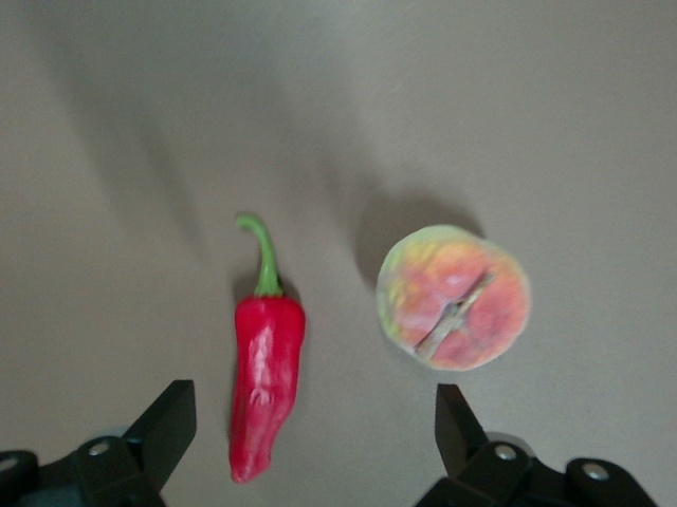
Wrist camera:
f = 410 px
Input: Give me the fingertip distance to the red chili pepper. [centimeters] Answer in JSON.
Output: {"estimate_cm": 7.2}
